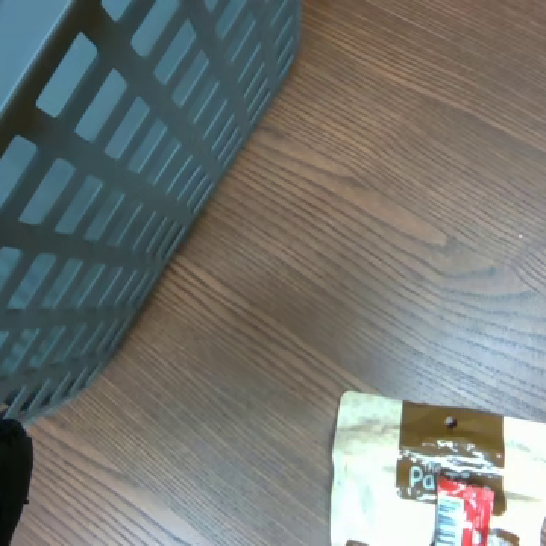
planar end effector move to the barcode at (451, 513) = right: 10.6 centimeters, down: 20.1 centimeters
the cream-and-gold plastic bag at (407, 442) offset left or right of the gripper = right: 8.3 centimeters
fingertips to the cream-and-gold plastic bag at (407, 442) along approach axis = 18.2 centimeters
remaining stroke from the jaw tips to the barcode at (451, 513) = 14.3 centimeters
